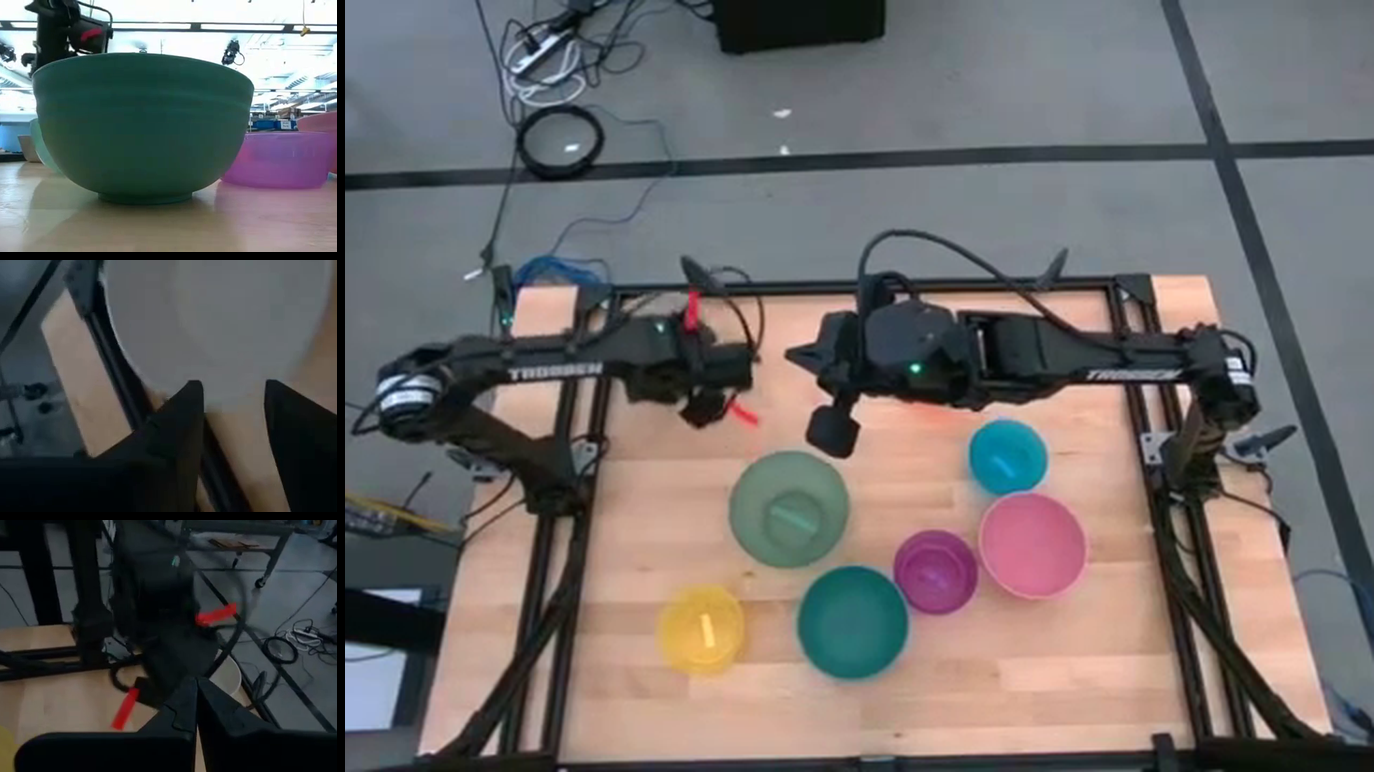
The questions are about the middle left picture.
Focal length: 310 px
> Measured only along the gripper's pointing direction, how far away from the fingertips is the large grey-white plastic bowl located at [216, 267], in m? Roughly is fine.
0.17m.
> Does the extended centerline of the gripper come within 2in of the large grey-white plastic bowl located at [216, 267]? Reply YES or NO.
YES
